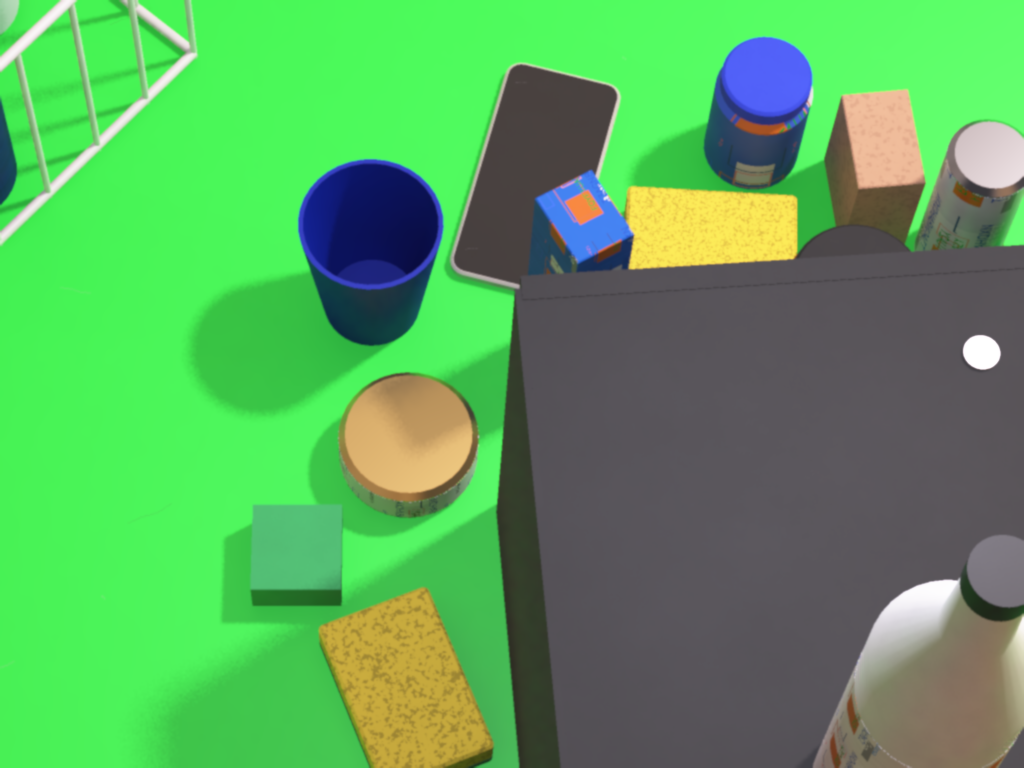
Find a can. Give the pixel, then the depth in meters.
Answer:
(408, 444), 1.815 meters

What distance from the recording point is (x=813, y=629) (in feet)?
4.85

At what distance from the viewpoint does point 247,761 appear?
176.8 centimetres

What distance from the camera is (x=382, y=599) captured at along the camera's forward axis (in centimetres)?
181.1

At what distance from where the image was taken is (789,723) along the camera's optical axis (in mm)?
1459

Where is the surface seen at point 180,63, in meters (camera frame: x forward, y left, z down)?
(1.946, 0.214, -0.207)

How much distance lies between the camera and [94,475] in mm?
1837

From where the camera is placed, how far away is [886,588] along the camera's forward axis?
4.884ft

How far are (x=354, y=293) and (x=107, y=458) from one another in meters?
0.19

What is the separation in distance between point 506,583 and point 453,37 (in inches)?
15.57

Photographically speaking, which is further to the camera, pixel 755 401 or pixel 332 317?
pixel 332 317

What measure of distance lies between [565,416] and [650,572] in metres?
0.09

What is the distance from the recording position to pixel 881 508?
1506mm

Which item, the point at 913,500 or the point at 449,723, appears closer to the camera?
the point at 913,500

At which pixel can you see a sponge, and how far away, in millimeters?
(405, 686), 1760 millimeters

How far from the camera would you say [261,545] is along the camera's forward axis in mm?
1791

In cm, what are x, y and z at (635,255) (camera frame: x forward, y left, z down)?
(187.3, -7.7, -8.0)

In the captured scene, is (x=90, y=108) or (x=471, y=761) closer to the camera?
(x=471, y=761)

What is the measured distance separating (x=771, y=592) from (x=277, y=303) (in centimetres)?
51.1
